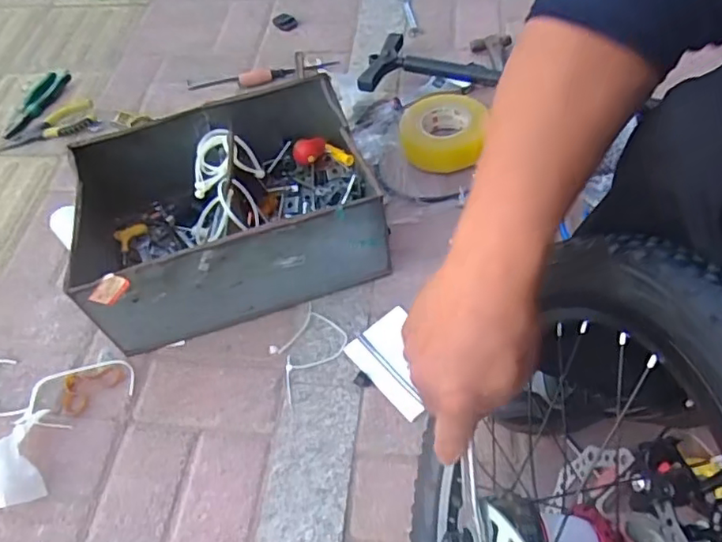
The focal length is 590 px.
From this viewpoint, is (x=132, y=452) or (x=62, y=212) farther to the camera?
(x=62, y=212)

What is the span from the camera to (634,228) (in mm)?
397

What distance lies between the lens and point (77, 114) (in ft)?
3.599

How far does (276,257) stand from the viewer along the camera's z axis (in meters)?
0.757

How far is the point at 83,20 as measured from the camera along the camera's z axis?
1.320 m

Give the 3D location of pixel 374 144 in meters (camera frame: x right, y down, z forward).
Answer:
(0.022, -0.204, 0.953)

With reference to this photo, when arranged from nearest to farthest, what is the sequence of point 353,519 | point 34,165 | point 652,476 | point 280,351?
1. point 652,476
2. point 353,519
3. point 280,351
4. point 34,165

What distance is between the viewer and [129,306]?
0.746 meters

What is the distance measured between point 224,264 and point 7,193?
56.5 cm

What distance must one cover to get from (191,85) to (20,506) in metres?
0.785

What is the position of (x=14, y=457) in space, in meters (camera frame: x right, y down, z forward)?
(-0.421, 0.226, 0.715)

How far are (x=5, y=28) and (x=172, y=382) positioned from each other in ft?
3.178

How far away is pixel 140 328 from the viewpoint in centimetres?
78.8

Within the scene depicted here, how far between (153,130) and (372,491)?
584 mm

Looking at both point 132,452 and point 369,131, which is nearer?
point 132,452

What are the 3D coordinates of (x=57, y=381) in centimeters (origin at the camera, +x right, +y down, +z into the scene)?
(-41.6, 15.1, 80.5)

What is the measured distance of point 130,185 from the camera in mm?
916

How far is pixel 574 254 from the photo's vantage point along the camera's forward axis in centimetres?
43.2

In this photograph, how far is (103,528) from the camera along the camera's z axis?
691 millimetres

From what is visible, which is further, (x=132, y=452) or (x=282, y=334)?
(x=282, y=334)

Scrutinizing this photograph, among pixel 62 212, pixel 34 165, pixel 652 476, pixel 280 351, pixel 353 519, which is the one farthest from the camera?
pixel 34 165

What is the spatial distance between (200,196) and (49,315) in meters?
0.304

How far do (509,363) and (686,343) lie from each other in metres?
0.098
